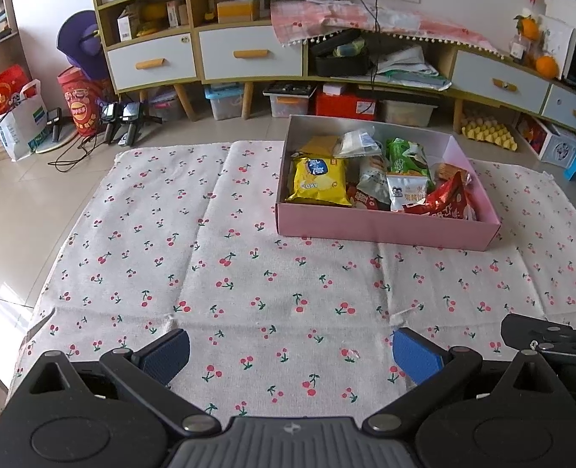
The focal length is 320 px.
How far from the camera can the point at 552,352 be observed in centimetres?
8.2

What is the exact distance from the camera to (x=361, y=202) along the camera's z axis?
0.325 meters

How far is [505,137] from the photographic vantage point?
1.102m

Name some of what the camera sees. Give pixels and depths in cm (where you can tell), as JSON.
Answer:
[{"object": "white cloth", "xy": [250, 275], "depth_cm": 30.1}, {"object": "tiled floor", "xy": [5, 206]}]

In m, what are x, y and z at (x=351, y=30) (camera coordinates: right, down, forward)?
(0.206, -0.683, 0.878)

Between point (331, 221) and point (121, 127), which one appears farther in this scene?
point (121, 127)

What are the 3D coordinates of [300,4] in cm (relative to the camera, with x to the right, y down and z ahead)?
(4.0, -81.8, 90.0)

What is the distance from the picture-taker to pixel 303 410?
21.3 cm

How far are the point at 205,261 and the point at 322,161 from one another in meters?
0.167

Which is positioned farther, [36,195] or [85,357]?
[36,195]

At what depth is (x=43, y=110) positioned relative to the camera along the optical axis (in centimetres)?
117.7

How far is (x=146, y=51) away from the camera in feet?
3.095

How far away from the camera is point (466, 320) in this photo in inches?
10.31

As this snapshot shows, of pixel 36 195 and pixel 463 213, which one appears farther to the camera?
pixel 36 195

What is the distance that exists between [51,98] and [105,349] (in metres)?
1.648

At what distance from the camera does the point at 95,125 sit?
3.878 feet

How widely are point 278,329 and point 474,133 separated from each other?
49.77 inches

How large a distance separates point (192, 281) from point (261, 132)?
92.7 centimetres
